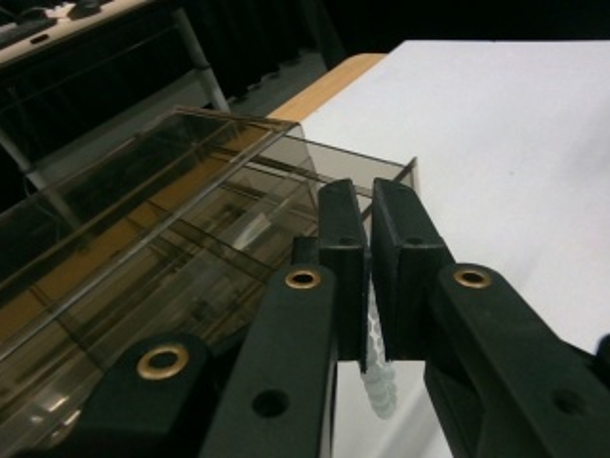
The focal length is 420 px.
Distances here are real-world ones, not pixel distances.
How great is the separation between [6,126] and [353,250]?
5.723ft

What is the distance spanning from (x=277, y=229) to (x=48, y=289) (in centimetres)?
15.6

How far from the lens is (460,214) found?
29.3cm

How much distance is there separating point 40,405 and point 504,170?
0.321 meters

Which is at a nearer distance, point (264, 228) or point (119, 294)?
point (119, 294)

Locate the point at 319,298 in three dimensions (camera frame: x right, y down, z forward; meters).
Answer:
(0.003, 0.012, 0.071)

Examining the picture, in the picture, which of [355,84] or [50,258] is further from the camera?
[355,84]

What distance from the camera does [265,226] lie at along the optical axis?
0.240m

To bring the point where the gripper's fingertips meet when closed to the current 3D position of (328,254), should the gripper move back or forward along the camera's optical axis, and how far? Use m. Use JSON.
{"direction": "back", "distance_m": 0.028}

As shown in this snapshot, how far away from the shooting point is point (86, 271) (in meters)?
0.288

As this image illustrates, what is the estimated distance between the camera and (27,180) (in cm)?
148.1

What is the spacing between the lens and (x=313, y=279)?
7.7 centimetres

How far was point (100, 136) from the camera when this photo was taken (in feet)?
5.460

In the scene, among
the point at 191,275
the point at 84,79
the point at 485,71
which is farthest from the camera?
the point at 84,79

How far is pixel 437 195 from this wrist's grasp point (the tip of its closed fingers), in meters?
0.225

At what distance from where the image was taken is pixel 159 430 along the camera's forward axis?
51mm

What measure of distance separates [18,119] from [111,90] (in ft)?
1.102

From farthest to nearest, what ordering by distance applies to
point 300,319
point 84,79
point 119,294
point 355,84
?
point 84,79
point 355,84
point 119,294
point 300,319

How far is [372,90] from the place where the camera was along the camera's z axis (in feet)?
1.622

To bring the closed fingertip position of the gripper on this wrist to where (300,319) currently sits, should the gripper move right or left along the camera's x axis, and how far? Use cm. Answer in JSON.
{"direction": "left", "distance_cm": 1.8}

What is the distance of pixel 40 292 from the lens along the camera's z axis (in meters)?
0.274

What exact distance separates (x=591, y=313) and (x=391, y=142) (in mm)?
238

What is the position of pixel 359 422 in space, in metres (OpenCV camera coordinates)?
(0.028, 0.097, 0.205)

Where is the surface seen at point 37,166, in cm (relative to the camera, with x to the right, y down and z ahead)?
(-94.4, -22.0, 152.6)

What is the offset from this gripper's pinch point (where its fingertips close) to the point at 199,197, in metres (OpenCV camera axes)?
(-0.069, -0.017, 0.095)

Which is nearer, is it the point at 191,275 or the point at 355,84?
the point at 191,275

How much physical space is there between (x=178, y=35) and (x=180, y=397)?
77.22 inches
